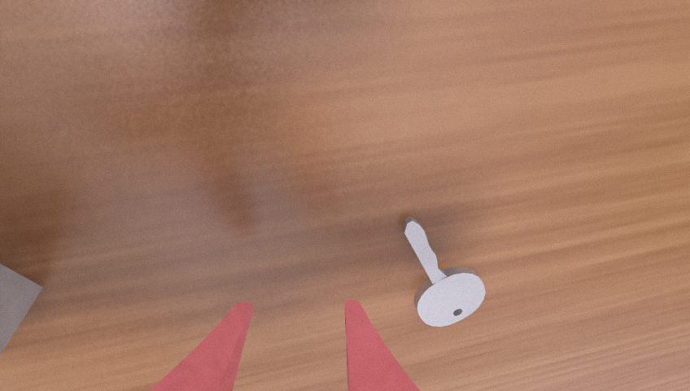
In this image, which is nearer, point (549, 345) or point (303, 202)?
point (303, 202)

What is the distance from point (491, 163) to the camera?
4.72 inches

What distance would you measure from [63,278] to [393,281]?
103mm

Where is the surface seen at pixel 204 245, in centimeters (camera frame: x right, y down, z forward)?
(-4.2, 1.5, 11.2)

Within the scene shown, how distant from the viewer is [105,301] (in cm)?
11.5

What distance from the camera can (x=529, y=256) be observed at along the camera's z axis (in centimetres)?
14.7

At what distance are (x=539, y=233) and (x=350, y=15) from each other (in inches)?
4.17

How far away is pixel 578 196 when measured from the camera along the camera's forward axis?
0.447 feet

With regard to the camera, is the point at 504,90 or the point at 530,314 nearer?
the point at 504,90

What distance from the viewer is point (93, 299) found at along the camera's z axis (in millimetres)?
113

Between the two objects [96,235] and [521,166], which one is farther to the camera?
[521,166]

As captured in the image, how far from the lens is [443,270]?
0.461ft

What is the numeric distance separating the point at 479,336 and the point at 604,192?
0.258 ft

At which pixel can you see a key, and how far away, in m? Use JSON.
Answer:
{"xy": [442, 287], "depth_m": 0.140}

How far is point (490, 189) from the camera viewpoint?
12.5 cm

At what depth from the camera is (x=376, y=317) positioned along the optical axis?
146mm

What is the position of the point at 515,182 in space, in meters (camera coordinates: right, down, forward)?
(0.057, -0.004, 0.126)

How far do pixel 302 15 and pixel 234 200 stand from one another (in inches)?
2.05
